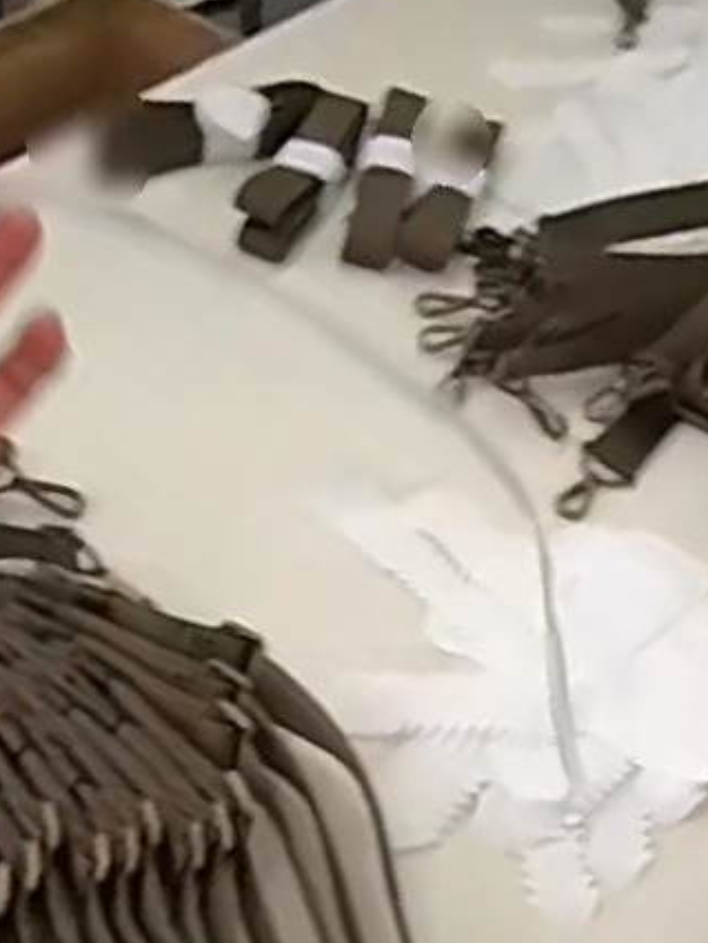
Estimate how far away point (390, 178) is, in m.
1.030
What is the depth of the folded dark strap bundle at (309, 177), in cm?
103.2
